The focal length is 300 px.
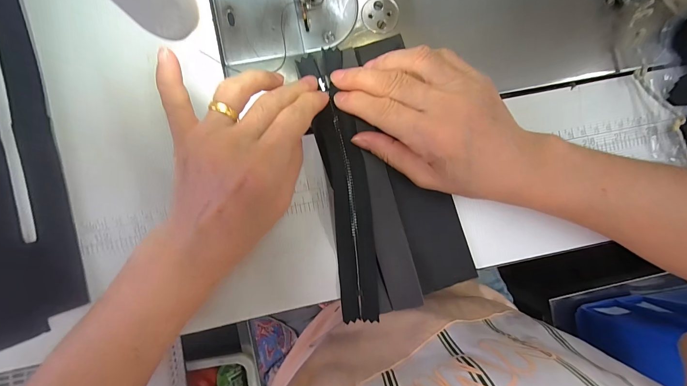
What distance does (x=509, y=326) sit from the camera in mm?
256

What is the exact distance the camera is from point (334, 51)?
0.672ft

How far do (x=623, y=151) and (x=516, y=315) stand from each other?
6.38 inches

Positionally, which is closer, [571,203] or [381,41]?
[571,203]

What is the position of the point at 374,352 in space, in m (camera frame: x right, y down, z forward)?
(0.025, 0.132, 0.246)

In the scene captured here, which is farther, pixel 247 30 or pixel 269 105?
pixel 247 30

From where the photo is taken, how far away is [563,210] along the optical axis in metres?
0.187

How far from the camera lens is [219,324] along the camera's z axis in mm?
199

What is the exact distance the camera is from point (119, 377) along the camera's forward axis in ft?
0.530

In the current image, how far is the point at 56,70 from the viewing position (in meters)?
0.200

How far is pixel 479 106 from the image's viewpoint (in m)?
0.171

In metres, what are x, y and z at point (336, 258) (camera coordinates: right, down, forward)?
(-0.005, 0.047, 0.212)

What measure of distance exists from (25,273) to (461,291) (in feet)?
1.747

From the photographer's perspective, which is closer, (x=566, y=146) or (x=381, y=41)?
(x=566, y=146)

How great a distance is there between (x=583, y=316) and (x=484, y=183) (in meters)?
0.451

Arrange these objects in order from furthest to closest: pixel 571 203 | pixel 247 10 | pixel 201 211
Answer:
pixel 247 10 > pixel 571 203 > pixel 201 211

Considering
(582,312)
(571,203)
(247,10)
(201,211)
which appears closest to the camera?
(201,211)

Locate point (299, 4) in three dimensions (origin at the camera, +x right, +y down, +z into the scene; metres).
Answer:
(-0.031, -0.134, 0.210)

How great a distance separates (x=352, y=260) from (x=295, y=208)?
2.18 inches

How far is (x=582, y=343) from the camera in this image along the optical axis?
25.1 centimetres

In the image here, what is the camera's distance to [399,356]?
0.229m

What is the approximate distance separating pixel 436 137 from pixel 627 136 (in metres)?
0.176

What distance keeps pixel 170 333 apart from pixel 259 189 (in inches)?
4.24
